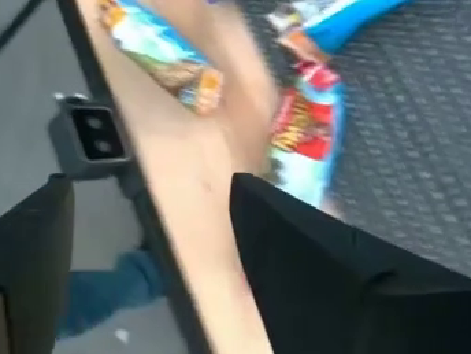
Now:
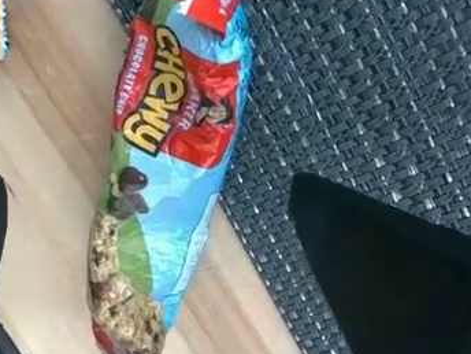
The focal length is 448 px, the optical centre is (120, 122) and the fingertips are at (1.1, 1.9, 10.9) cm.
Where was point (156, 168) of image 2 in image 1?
[290, 159]
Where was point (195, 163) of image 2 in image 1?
[311, 157]
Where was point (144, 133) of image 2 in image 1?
[285, 143]
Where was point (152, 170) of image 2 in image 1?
[288, 161]
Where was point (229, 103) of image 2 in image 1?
[329, 126]
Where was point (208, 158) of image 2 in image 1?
[318, 155]
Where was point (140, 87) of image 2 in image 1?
[285, 120]
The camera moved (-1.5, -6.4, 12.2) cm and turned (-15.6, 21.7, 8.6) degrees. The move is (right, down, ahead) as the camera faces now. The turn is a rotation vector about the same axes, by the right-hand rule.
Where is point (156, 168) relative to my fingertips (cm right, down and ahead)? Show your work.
In image 1: (290, 159)
Lens distortion: small
With the camera's turn undone = (290, 159) rotated by (15.6, -21.7, -8.6) degrees = (108, 24)
Parallax in y = 24 - 168 = -144 px
Pixels from centre = 24 - 122 = -98 px
Depth = (focal length * move down - pixels from centre * move ahead) / parallax = (448 * (-6.4) - (-98) * 12.2) / (-144) = (-2867.2 - (-1195.6)) / (-144) = -1671.6 / (-144) = 11.6 cm
Right of the camera = (x - centre x) * depth / focal length = (156 - 120) * 11.6 / 448 = 0.9 cm
Down from the camera = (y - centre y) * depth / focal length = (168 - 122) * 11.6 / 448 = 1.2 cm
From the fingertips = (right, down, depth) - fingertips = (0.9, 1.2, 11.6) - (1.1, 1.9, 10.9) = (-0.2, -0.7, 0.7) cm
Would closing now pinch that exact spot? maybe
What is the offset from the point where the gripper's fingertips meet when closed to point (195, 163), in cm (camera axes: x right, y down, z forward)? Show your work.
In image 1: (311, 157)
Lens distortion: small
With the camera's turn undone = (311, 157) rotated by (15.6, -21.7, -8.6) degrees = (126, 20)
Parallax in y = 20 - 163 = -143 px
Pixels from centre = 20 - 122 = -102 px
Depth = (focal length * move down - pixels from centre * move ahead) / parallax = (448 * (-6.4) - (-102) * 12.2) / (-143) = (-2867.2 - (-1244.4)) / (-143) = -1622.8 / (-143) = 11.3 cm
Right of the camera = (x - centre x) * depth / focal length = (195 - 120) * 11.3 / 448 = 1.9 cm
Down from the camera = (y - centre y) * depth / focal length = (163 - 122) * 11.3 / 448 = 1.0 cm
From the fingertips = (right, down, depth) - fingertips = (1.9, 1.0, 11.3) - (1.1, 1.9, 10.9) = (0.8, -0.9, 0.4) cm
Would closing now pinch that exact spot? maybe
